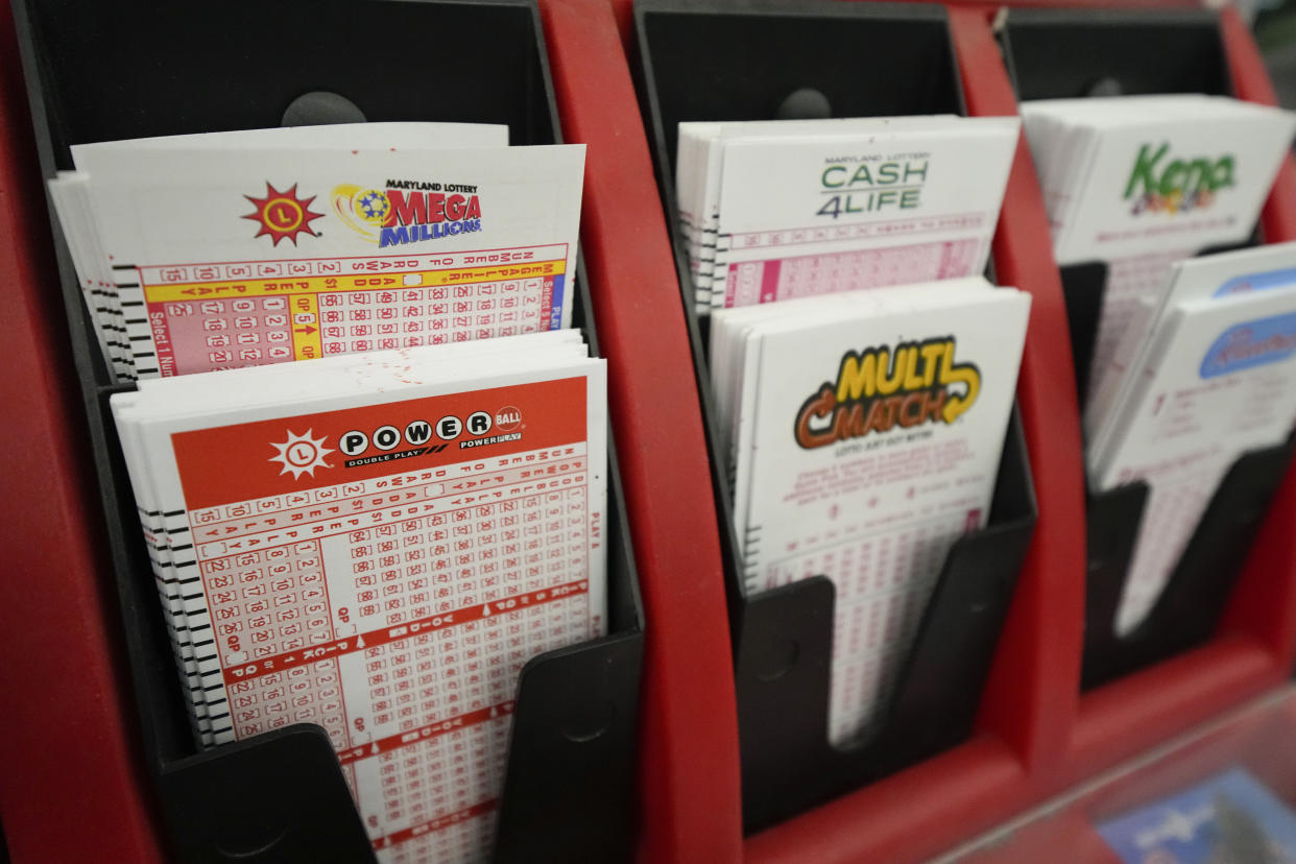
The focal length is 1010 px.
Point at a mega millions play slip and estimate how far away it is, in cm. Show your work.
Pixel: (319, 240)
Endpoints: (70, 252), (576, 229)
Apparent span = sqrt((576 - 70)^2 + (252 - 229)^2) = 507 px
Actual span: about 8.5 cm
Distance = focal length * actual span / apparent span = 1010 * 8.5 / 507 = 16.9 cm
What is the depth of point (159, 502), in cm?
16.0
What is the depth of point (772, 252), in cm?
20.8
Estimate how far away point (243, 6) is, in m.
0.182
